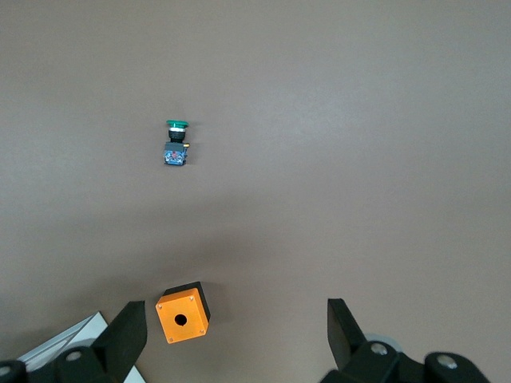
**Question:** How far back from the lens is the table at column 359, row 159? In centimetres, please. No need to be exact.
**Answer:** about 57 cm

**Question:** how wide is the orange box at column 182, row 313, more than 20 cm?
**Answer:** no

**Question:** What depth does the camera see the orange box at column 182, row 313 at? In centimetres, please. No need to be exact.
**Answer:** about 55 cm

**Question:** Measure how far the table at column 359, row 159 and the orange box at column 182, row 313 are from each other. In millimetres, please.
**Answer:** about 426 mm

